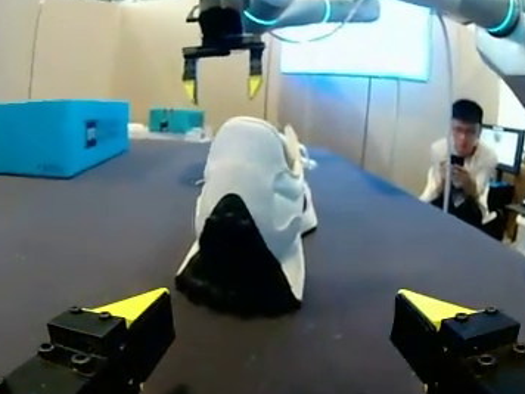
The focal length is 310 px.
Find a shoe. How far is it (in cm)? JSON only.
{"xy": [244, 266], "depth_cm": 19.0}
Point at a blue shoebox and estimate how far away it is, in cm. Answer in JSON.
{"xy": [33, 139], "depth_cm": 42.8}
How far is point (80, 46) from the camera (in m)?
2.13
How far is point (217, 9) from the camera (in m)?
0.41
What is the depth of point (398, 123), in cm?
219.3
